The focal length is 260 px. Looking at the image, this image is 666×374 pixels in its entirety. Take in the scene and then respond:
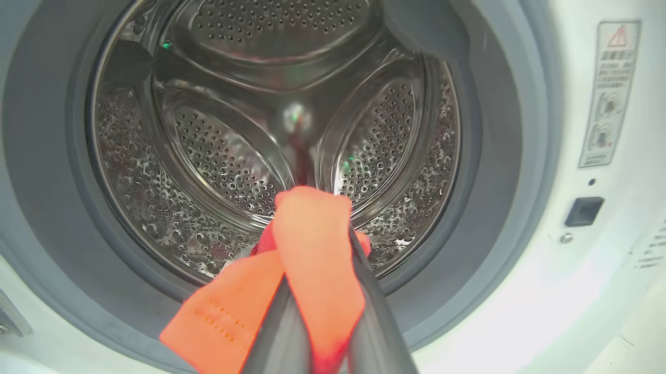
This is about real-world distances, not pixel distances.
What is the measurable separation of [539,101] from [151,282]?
0.323 metres

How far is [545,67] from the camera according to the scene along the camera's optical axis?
0.402 ft

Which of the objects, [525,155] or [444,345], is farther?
[444,345]

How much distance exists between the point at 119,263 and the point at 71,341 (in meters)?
0.074

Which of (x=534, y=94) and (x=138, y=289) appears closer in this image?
(x=534, y=94)

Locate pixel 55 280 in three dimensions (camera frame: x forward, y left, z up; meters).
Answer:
(0.155, 0.179, -0.051)

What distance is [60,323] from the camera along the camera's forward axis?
148 mm

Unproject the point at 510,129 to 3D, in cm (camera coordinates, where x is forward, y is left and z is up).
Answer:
(13.5, -9.6, 3.9)

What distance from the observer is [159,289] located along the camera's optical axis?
9.13 inches

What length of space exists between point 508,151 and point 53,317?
289mm

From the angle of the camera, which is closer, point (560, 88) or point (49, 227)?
point (560, 88)

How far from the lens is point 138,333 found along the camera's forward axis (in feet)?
0.598

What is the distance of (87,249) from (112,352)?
3.25 inches

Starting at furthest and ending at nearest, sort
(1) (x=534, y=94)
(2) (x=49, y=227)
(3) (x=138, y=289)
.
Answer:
(3) (x=138, y=289)
(2) (x=49, y=227)
(1) (x=534, y=94)

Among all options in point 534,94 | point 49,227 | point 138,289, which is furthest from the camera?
point 138,289

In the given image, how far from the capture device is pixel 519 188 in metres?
0.155

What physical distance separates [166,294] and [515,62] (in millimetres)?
309

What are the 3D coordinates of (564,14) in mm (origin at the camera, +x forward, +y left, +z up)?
(109, -107, 87)

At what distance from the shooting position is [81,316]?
15.8cm

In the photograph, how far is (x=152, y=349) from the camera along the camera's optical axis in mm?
183

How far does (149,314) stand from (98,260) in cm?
6.0

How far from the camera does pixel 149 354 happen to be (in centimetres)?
17.8

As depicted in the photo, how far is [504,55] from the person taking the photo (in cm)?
11.5
